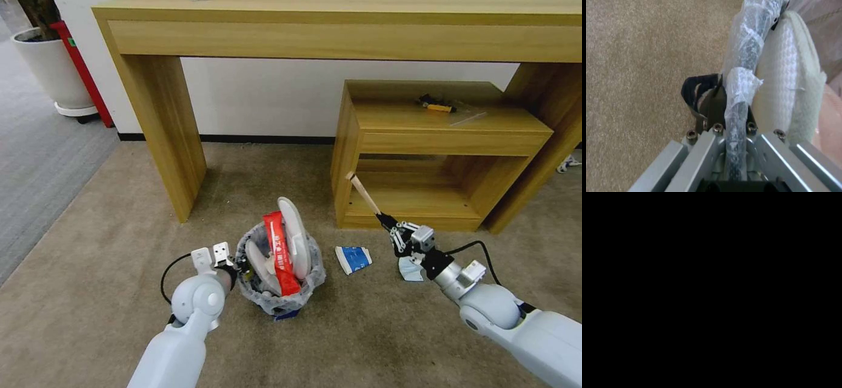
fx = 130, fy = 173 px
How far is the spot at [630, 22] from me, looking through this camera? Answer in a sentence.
The depth is 33.7 centimetres.
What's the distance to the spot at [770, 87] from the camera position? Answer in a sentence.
The depth is 15.6 centimetres.
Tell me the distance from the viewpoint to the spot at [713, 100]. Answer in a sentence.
It's roughly 12.8 centimetres from the lens.
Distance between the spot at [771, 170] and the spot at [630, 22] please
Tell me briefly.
Close to 40.2 centimetres.
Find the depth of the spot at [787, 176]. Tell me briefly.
6.7 centimetres, roughly.
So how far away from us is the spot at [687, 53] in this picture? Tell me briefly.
37.2 centimetres, roughly.
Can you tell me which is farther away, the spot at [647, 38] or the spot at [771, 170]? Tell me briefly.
the spot at [647, 38]
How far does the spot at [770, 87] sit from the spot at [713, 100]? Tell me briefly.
Estimated: 7.5 centimetres.
